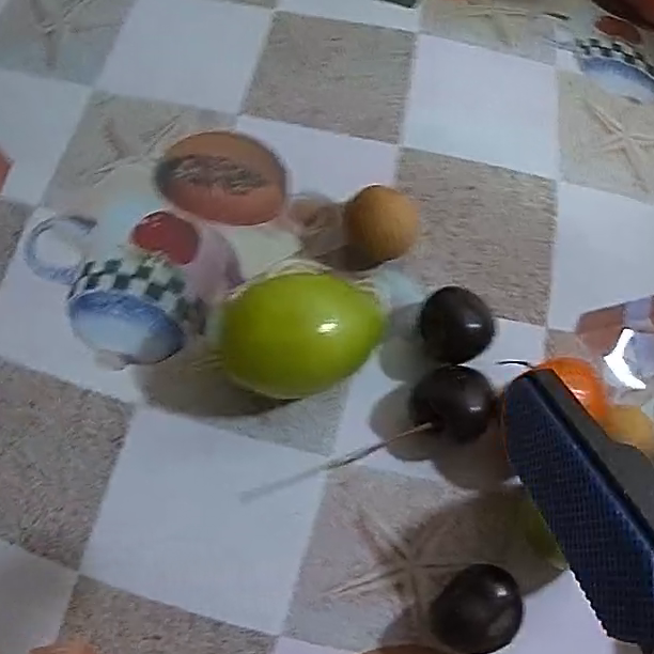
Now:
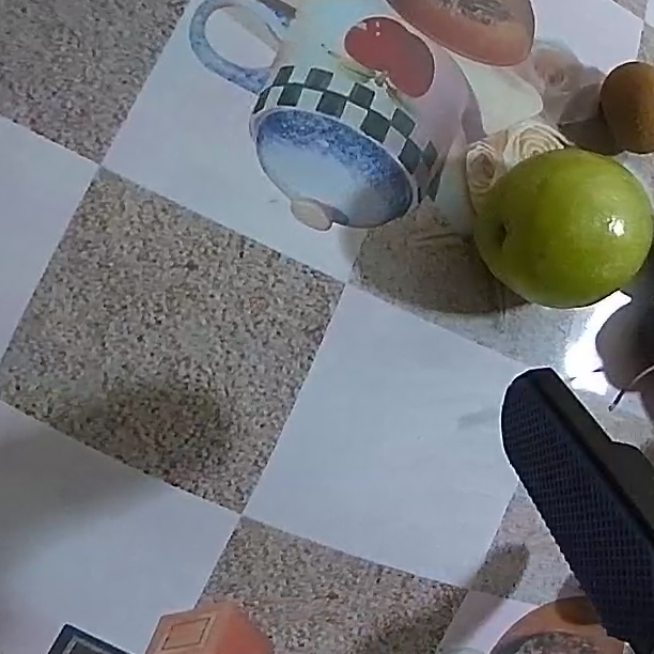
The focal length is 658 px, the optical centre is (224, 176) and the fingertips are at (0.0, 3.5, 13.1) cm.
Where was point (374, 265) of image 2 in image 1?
[160, 389]
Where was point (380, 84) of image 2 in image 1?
[157, 261]
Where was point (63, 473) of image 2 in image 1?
out of view
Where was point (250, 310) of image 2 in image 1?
[72, 429]
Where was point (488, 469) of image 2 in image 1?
[272, 534]
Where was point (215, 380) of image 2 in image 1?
[51, 478]
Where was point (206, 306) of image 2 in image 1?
[43, 428]
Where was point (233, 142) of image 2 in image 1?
[55, 320]
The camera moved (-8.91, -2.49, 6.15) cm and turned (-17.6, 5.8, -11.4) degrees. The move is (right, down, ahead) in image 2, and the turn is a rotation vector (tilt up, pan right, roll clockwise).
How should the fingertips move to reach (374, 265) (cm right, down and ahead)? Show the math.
Match in image 1: (160, 389)
Lens distortion: small
Without the rotation = (160, 389) rotated by (17.6, -5.8, 11.4) degrees = (76, 160)
Disparity in x = 76 - 374 = -298 px
Pixels from centre = 76 - 224 = -148 px
Depth = (focal length * move right - pixels from centre * move ahead) / disparity = (658 * (-8.91) - (-148) * 6.15) / (-298) = (-5862.78 - (-910.2)) / (-298) = -4952.58 / (-298) = 16.6 cm
Right of the camera = (x - centre x) * depth / focal length = (374 - 224) * 16.6 / 658 = 3.8 cm
Down from the camera = (y - centre y) * depth / focal length = (265 - 176) * 16.6 / 658 = 2.2 cm
Offset = (right, down, depth) - fingertips = (3.8, 2.2, 16.6) - (0.0, 3.5, 13.1) = (3.8, -1.3, 3.5) cm
Between the fingers? no
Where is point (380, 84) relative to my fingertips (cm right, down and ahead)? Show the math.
Match in image 1: (157, 261)
Lens distortion: small
Without the rotation = (157, 261) rotated by (17.6, -5.8, 11.4) degrees = (92, 36)
Disparity in x = 92 - 380 = -288 px
Pixels from centre = 92 - 224 = -132 px
Depth = (focal length * move right - pixels from centre * move ahead) / disparity = (658 * (-8.91) - (-132) * 6.15) / (-288) = (-5862.78 - (-811.8)) / (-288) = -5050.98 / (-288) = 17.5 cm
Right of the camera: about 4.3 cm
Down from the camera: about -2.5 cm
Offset = (right, down, depth) - fingertips = (4.3, -2.5, 17.5) - (0.0, 3.5, 13.1) = (4.3, -6.0, 4.4) cm
Between the fingers? no
